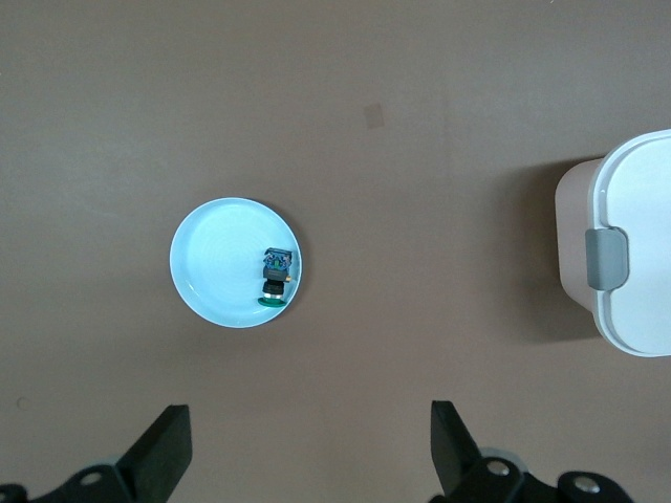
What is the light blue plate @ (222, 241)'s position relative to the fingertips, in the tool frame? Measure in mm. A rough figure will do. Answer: 155 mm to the left, 46 mm up and 416 mm forward
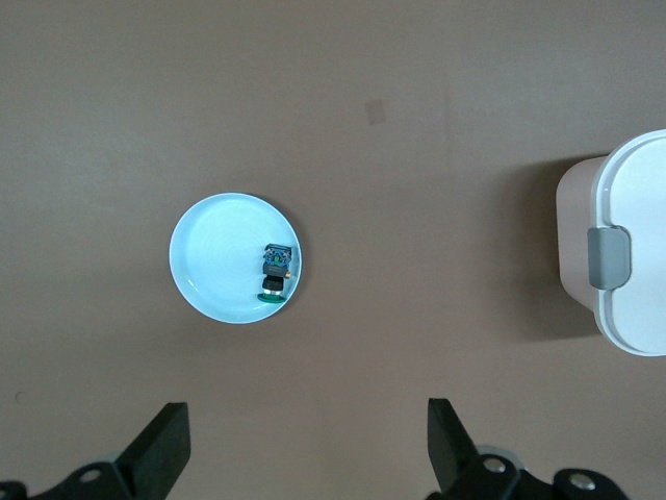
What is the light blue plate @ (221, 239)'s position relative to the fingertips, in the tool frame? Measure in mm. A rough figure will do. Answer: 153 mm to the left, 48 mm up and 410 mm forward
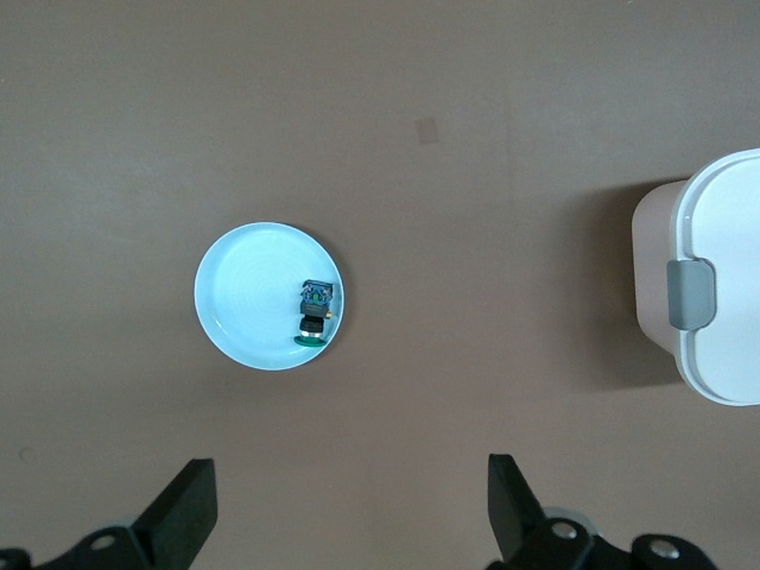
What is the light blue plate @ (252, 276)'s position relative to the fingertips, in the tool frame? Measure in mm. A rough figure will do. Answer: 154 mm to the left, 44 mm up and 415 mm forward
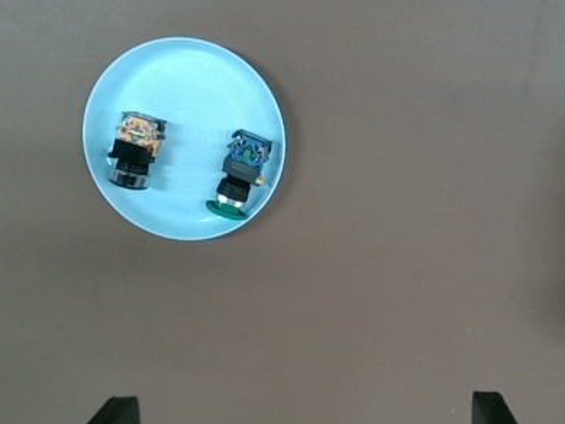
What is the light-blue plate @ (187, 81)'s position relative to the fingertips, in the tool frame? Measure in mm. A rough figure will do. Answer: 134 mm to the left, 133 mm up and 361 mm forward
